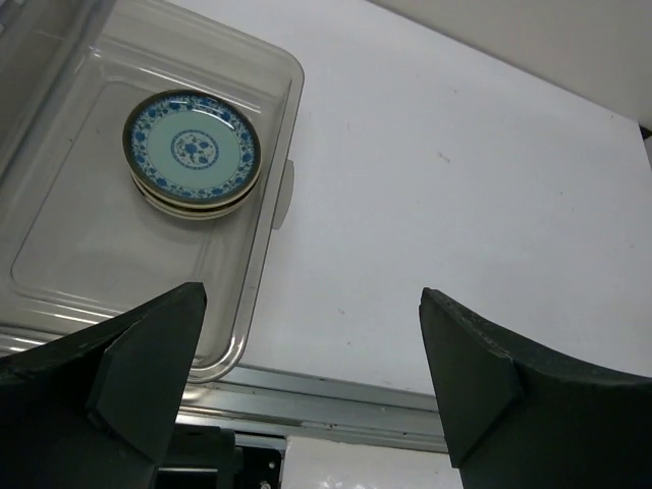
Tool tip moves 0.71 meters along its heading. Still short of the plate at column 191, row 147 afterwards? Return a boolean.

False

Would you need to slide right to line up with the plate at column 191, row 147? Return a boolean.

False

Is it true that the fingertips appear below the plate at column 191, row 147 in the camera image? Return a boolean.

True

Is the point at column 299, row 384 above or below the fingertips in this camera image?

Below

